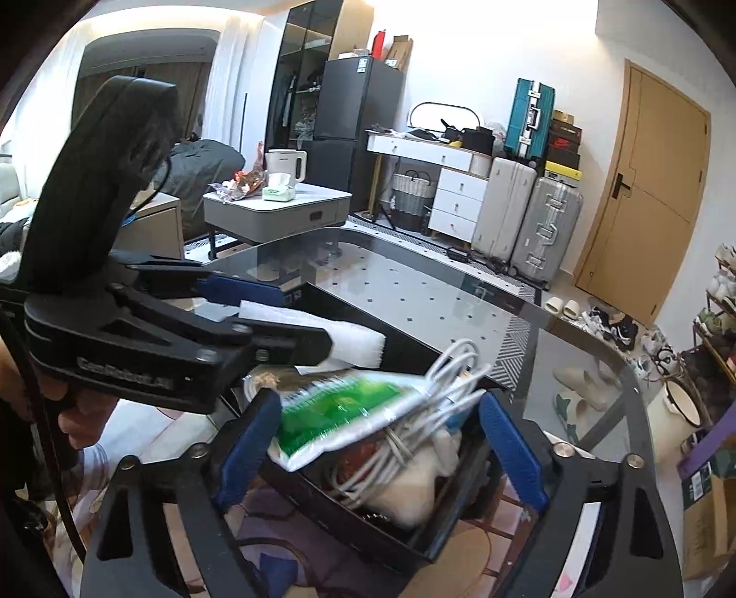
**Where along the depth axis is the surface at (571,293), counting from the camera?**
1.82 m

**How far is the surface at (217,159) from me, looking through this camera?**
1.47 m

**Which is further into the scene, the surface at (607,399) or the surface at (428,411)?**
The surface at (607,399)

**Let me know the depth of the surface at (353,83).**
1.70 m

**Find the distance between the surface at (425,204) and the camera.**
2.06 m

